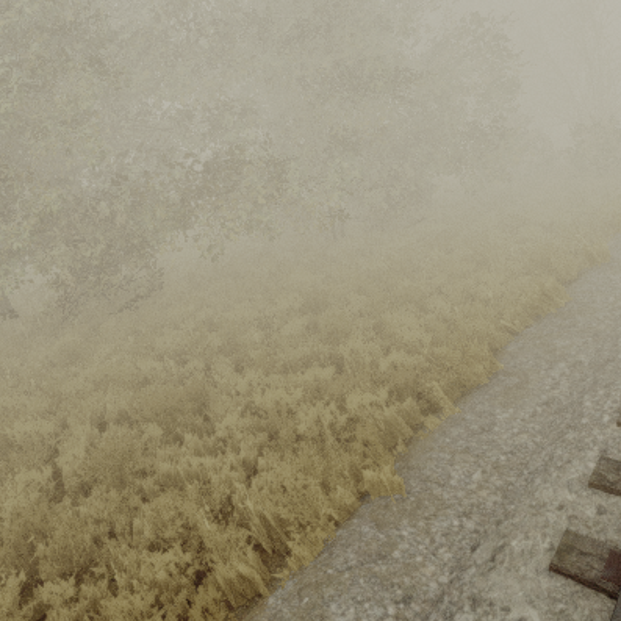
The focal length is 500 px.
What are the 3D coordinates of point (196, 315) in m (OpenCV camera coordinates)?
(-2.63, 0.06, 11.24)

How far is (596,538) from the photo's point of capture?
4177 millimetres

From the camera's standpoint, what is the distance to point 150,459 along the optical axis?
6.78 metres

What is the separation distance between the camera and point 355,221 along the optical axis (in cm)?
1890

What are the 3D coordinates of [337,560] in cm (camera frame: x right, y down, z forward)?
(17, 197, 444)

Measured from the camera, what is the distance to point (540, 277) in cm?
1003

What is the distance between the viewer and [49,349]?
1030 cm

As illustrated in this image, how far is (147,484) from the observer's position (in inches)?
241

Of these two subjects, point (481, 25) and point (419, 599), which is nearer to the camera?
point (419, 599)

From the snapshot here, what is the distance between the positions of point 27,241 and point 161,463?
7.36 m

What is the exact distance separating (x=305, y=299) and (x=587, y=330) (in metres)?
5.60

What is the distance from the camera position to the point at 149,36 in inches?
444

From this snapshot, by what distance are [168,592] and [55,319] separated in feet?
30.9

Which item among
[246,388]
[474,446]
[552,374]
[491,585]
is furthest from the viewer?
[246,388]

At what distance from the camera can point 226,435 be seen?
6788 millimetres

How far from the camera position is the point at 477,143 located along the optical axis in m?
17.5

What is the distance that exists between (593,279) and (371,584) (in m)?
7.48

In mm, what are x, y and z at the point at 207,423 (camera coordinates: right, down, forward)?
(-1594, 1643, 7719)

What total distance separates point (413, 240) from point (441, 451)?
9793mm

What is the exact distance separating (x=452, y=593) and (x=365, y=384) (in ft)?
10.9

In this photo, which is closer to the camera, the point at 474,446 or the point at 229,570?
the point at 229,570

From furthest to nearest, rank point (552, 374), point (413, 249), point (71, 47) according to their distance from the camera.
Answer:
point (413, 249), point (71, 47), point (552, 374)
